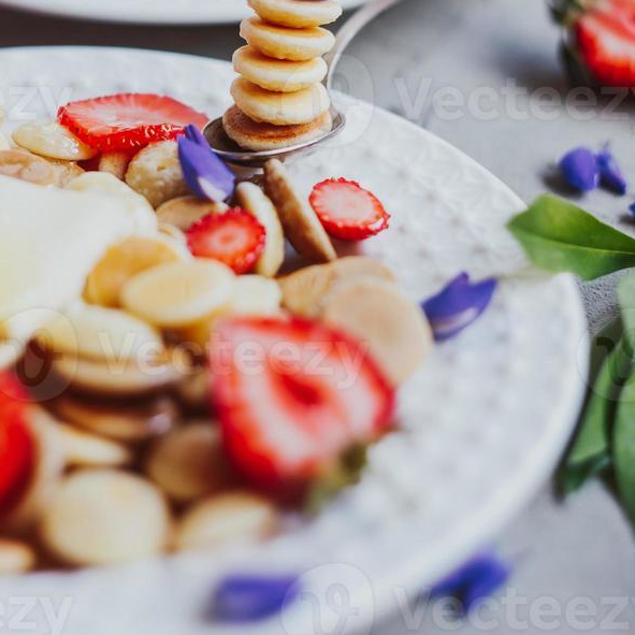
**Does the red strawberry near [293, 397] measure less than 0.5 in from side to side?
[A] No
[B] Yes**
A

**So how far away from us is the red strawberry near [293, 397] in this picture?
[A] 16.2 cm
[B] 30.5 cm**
B

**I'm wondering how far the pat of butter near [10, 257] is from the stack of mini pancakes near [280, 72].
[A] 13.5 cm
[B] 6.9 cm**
B

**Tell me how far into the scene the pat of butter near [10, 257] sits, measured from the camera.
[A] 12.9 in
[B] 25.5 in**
A

